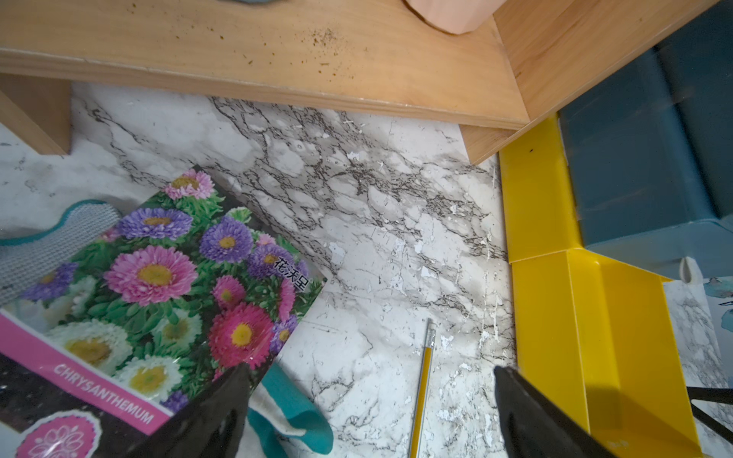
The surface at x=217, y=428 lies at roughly 8.3 cm from the camera.
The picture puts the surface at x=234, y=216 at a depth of 17.0 cm.
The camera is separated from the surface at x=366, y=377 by 19.4 cm.
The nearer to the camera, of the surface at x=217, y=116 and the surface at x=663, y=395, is the surface at x=217, y=116.
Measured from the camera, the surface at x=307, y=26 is 16.0 cm away.
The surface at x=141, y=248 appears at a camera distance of 14.1 cm.
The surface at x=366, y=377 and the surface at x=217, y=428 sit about 12.8 cm from each other.
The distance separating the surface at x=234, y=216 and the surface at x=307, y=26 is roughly 12.1 cm.
